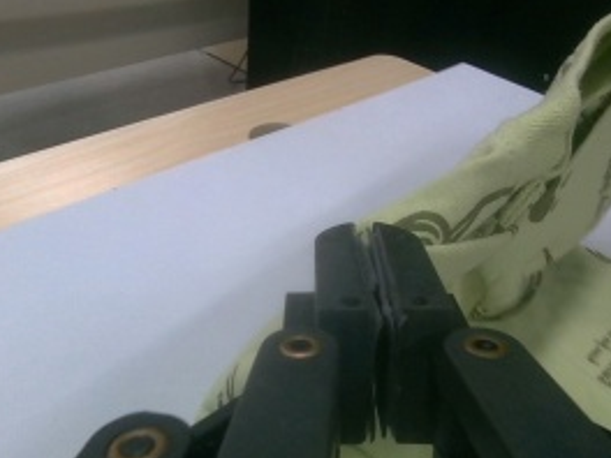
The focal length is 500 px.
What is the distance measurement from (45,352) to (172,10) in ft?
4.821

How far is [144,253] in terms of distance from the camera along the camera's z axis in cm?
26.3

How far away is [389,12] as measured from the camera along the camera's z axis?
1.274 metres

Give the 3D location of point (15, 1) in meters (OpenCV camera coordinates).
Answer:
(-0.673, -0.529, 1.176)

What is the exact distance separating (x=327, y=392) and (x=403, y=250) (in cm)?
4.3

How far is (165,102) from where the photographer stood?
5.943ft

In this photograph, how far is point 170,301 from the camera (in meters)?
0.239

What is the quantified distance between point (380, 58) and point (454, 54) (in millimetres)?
647

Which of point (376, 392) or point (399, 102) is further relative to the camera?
point (399, 102)

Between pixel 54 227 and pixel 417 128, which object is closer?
pixel 54 227

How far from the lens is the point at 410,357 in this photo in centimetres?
7.6

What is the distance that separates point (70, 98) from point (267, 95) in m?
1.540

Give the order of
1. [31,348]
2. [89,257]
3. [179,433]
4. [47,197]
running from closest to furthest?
[179,433], [31,348], [89,257], [47,197]

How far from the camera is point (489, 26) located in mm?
1049

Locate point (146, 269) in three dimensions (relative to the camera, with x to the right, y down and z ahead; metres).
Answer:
(-0.080, 0.020, 0.254)

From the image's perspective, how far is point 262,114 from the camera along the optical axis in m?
0.445

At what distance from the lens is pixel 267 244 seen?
0.914 feet

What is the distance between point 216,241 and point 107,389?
0.327ft

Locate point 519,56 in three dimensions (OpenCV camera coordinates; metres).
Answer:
(0.432, -0.347, 1.003)

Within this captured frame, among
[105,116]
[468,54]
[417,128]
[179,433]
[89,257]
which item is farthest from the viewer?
[105,116]

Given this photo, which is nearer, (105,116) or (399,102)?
(399,102)

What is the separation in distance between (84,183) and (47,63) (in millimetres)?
1153

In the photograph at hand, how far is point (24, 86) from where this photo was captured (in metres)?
1.289
